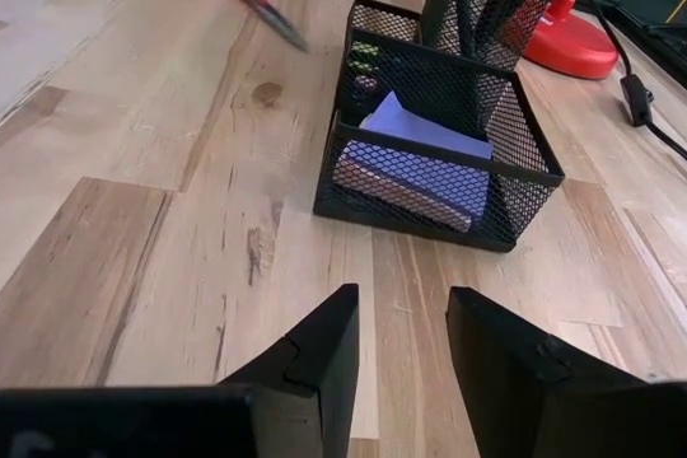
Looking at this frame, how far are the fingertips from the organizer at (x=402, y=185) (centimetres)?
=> 9.2 centimeters
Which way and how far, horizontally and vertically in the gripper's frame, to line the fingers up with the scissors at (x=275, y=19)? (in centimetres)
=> Left by 8.9 centimeters / up by 9.9 centimeters
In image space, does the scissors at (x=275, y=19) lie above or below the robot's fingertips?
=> Above
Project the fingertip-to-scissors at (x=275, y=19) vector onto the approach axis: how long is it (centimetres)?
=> 28.5 centimeters
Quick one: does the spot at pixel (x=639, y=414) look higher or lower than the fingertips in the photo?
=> Lower
